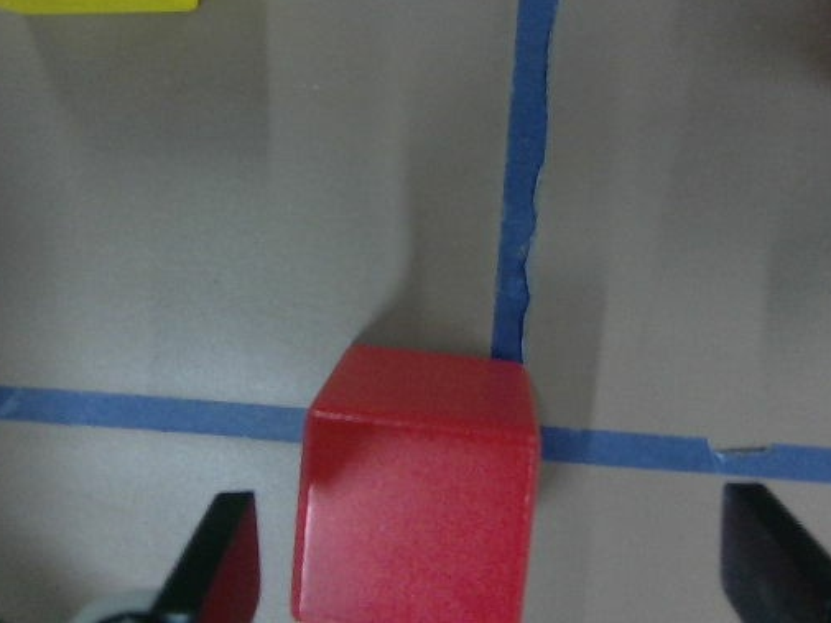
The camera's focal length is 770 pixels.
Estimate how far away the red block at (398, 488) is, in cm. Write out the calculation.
True span ≈ 4.8 cm
Edge pixels: (302, 481), (533, 498)
Span in pixels = √((533 - 302)² + (498 - 481)²) = 232 px
Depth = focal length · true span / span in pixels = 770 · 4.8 / 232 = 15.9 cm
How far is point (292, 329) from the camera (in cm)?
20.7
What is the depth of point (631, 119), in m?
0.19
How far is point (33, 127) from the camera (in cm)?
20.4
